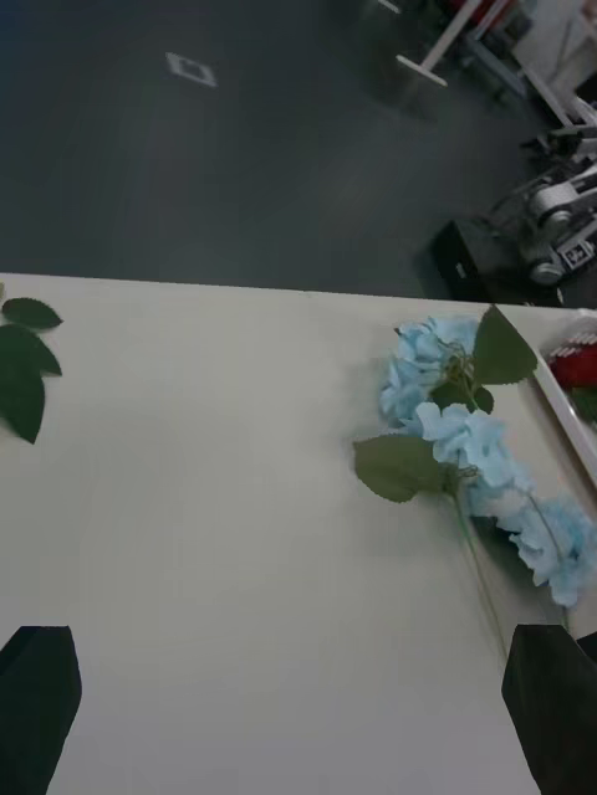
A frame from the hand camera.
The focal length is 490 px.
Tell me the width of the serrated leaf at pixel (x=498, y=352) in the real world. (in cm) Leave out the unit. 6.5
